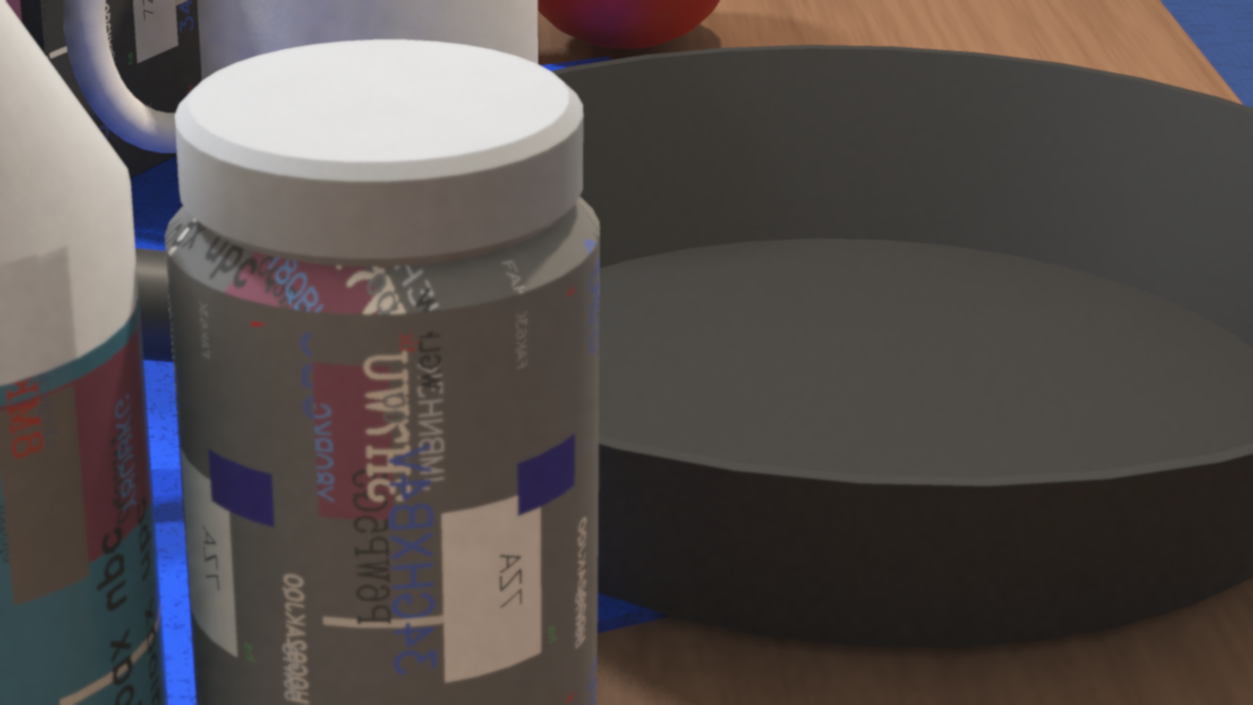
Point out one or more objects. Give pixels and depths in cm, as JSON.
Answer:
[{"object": "pan", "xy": [911, 342], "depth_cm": 58.5}]

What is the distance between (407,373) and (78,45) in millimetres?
297

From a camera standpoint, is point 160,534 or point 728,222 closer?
point 160,534

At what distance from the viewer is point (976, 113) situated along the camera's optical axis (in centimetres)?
64.1

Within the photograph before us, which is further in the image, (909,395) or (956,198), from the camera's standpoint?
(956,198)

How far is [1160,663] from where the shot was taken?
47.3 cm

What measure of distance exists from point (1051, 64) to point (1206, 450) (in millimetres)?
136

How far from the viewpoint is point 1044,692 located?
463 mm

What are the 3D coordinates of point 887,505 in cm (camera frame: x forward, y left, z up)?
(43.6, -4.3, -2.5)

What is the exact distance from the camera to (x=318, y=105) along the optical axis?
366mm

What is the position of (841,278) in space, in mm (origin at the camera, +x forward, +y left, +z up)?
(619, -51, 17)

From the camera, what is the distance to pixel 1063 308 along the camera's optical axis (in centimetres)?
60.4

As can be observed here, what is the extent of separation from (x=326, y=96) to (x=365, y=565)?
0.218 feet

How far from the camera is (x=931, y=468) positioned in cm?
52.8

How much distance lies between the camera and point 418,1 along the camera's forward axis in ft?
2.036

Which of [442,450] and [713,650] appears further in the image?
[713,650]

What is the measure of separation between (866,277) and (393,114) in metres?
0.272

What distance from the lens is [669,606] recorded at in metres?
0.478
